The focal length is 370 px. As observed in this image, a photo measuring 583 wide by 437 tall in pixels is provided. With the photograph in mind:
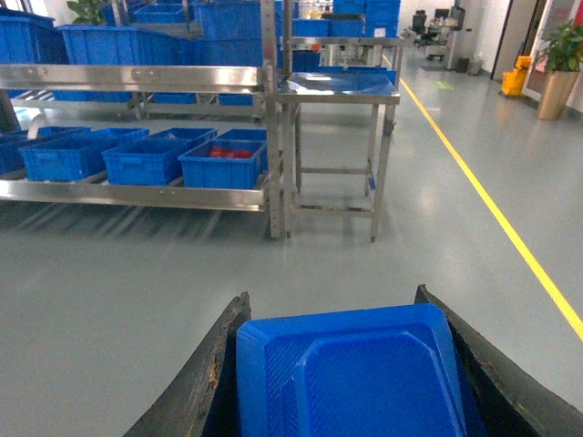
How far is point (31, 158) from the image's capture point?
186.5 cm

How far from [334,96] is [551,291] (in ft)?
4.350

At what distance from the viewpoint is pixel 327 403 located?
6.2 centimetres

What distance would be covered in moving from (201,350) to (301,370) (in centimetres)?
2.1

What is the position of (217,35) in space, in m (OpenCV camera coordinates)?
(-0.418, -0.975, 1.859)

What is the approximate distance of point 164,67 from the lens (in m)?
1.474

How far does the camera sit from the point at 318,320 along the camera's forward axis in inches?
2.76

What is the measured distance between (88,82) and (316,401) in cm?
181.7

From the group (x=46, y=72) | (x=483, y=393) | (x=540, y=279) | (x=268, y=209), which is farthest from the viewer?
(x=268, y=209)

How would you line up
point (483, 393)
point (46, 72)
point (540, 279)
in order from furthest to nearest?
point (540, 279) → point (46, 72) → point (483, 393)

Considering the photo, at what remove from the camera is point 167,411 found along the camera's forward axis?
62 mm

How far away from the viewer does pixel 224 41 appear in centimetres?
186.2

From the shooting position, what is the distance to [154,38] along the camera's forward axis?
1640 millimetres

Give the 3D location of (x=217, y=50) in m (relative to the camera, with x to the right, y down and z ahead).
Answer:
(-0.424, -0.915, 1.889)

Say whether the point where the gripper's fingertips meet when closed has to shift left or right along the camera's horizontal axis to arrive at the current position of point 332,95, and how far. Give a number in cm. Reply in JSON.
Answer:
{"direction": "right", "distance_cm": 13.8}

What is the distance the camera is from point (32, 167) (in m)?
1.884

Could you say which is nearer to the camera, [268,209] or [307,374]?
[307,374]

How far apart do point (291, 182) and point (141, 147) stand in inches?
37.32

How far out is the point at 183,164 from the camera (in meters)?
1.727

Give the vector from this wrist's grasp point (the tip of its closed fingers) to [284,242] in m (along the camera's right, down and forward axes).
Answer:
(-0.092, 0.059, 1.934)

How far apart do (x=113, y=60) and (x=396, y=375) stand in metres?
1.837

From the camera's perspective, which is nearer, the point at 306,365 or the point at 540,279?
the point at 306,365

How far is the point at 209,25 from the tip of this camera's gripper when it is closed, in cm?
208.5

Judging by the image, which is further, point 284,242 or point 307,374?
point 284,242

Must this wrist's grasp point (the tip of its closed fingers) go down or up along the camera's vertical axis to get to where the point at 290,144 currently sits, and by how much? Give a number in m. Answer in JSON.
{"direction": "up", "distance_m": 0.427}

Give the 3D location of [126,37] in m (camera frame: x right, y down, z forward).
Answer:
(-0.709, -0.779, 1.499)
